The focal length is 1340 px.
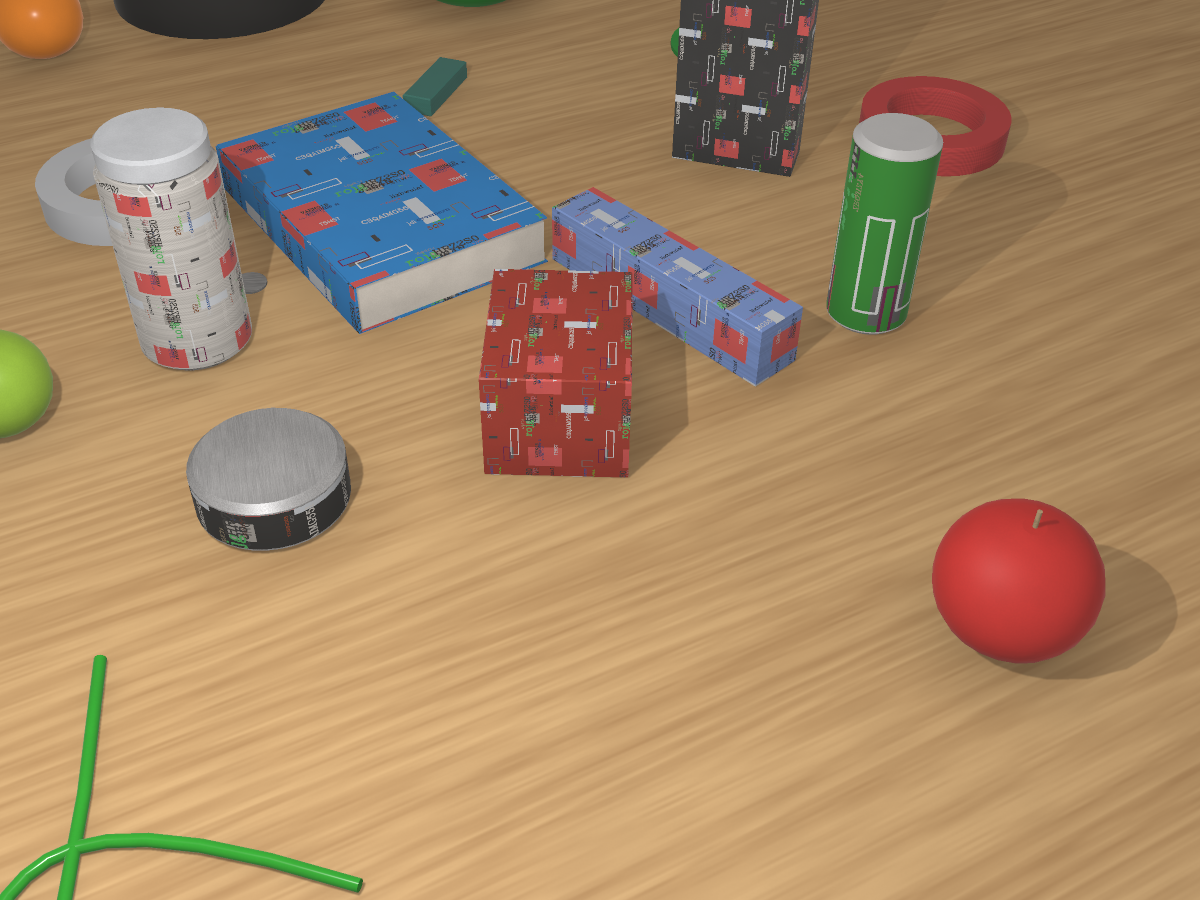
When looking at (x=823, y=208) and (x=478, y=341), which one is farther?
(x=823, y=208)

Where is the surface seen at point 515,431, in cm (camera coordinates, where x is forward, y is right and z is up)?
(74.4, -4.7, 1.0)

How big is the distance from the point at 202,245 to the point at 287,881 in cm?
37.5

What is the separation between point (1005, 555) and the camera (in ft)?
2.06

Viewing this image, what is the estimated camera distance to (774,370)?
834 mm

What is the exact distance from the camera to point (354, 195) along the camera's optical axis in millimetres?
917

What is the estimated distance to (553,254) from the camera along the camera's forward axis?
3.026 feet

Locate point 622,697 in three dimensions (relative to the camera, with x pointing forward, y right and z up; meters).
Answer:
(0.653, 0.011, -0.120)

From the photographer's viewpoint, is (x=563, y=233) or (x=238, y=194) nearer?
(x=563, y=233)

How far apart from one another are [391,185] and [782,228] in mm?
278

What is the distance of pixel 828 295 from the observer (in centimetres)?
87.6

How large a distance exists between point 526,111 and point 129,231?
410 millimetres

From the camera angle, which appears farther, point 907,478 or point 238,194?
point 238,194

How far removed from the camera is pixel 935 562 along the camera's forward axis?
2.180ft

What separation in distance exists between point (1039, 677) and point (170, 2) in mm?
904

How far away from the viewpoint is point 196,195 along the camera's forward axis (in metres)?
0.76

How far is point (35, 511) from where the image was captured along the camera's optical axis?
740 millimetres
